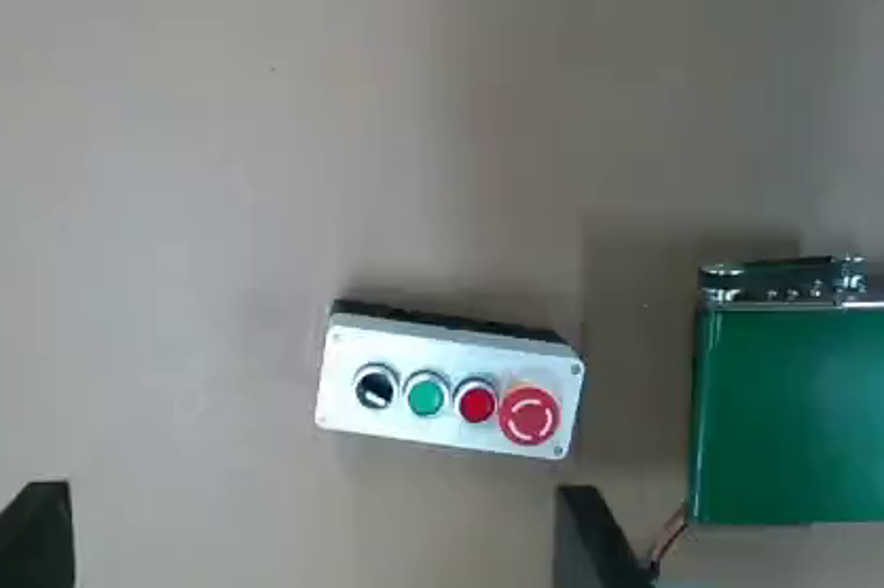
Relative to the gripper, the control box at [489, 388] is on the right.
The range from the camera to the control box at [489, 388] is 0.529m.
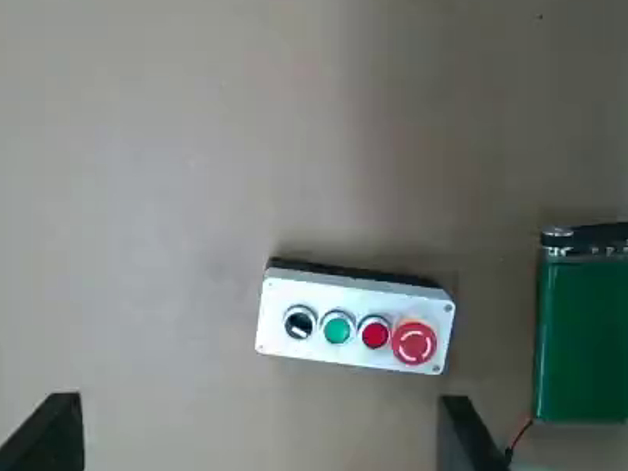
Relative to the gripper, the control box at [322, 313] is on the right.
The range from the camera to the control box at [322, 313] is 0.528m.
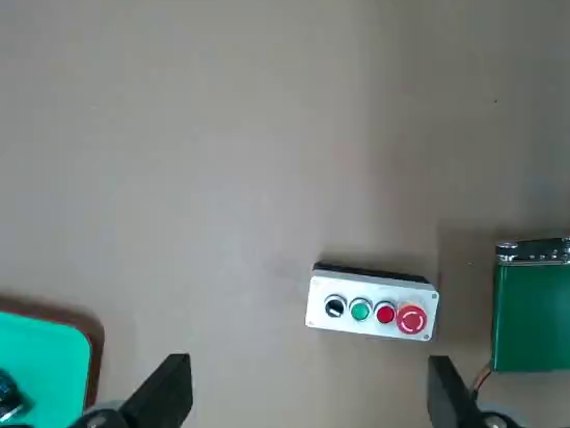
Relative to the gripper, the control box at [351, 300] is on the right.
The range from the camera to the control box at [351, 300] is 0.528m.
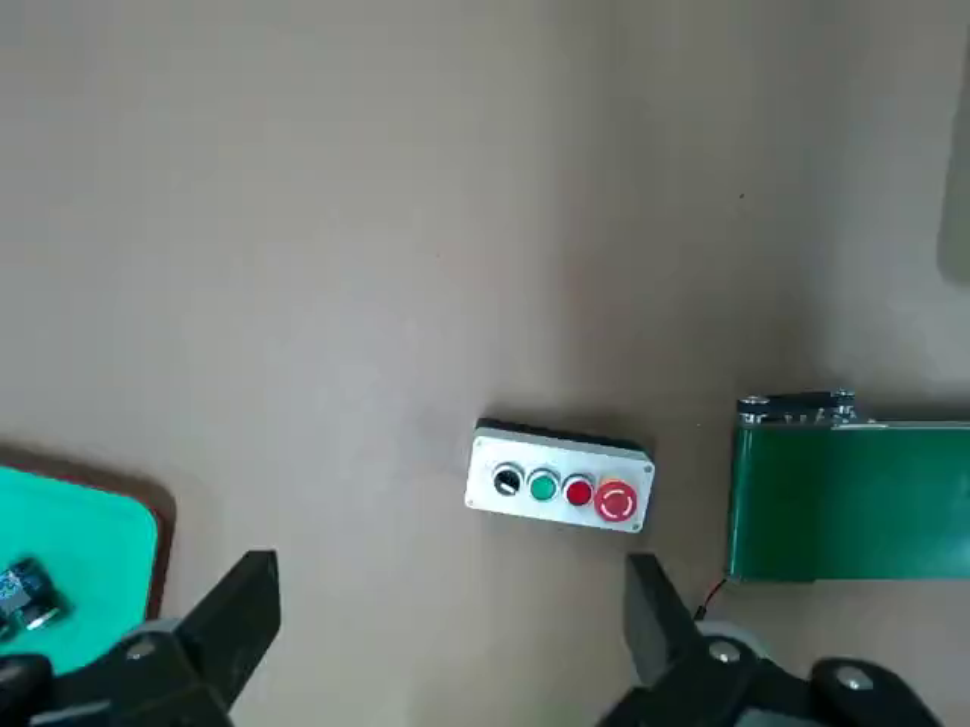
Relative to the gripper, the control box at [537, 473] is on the right.
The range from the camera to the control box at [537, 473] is 0.541m.
